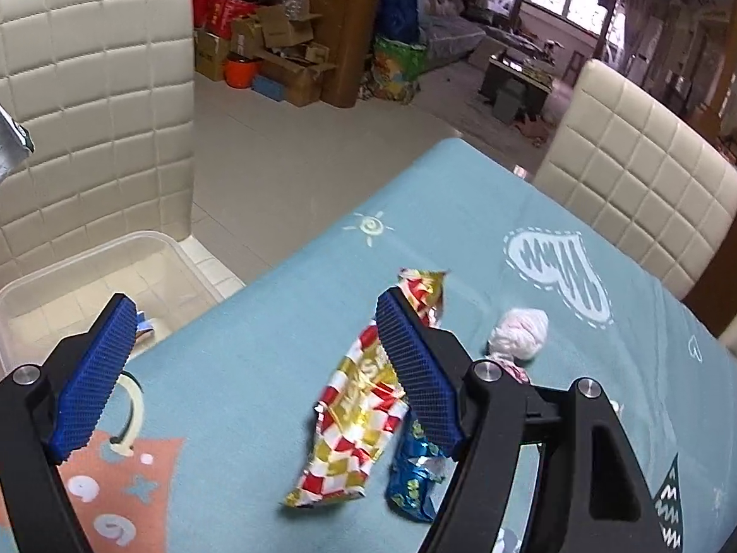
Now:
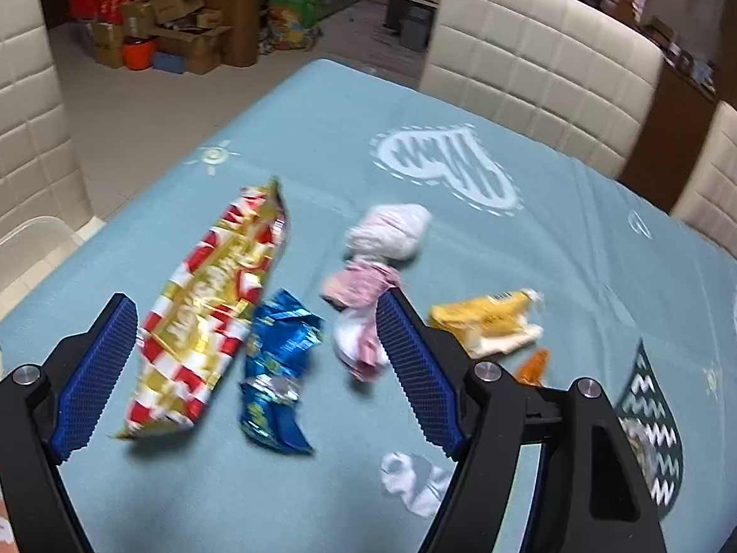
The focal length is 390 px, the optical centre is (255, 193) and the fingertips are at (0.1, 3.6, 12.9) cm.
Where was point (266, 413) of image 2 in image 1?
[419, 488]
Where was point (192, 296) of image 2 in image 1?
[359, 371]
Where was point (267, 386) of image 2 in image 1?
[425, 465]
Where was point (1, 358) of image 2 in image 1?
[142, 400]
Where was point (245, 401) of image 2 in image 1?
[403, 476]
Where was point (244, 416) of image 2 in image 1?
[396, 487]
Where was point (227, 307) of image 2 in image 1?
[386, 386]
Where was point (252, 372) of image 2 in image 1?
[413, 451]
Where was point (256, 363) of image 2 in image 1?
[419, 444]
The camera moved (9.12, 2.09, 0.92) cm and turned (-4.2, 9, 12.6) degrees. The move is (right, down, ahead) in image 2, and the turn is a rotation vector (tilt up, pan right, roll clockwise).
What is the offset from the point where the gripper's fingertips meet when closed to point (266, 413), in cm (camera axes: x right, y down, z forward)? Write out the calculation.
Match in image 1: (419, 488)
Lens distortion: too large to triangulate
Depth by eye: about 17.0 cm
Right of the camera: about 0.5 cm
Down from the camera: about 10.9 cm
Offset = (right, down, depth) - fingertips = (0.5, 10.9, 17.0) - (0.1, 3.6, 12.9) = (0.4, 7.3, 4.1) cm
Between the fingers? no
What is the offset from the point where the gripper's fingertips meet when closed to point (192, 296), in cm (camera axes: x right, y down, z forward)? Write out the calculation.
Match in image 1: (359, 371)
Lens distortion: too large to triangulate
Depth by eye: about 23.3 cm
Right of the camera: about -3.9 cm
Down from the camera: about 6.4 cm
Offset = (right, down, depth) - fingertips = (-3.9, 6.4, 23.3) - (0.1, 3.6, 12.9) = (-4.0, 2.8, 10.4) cm
Between the fingers? no
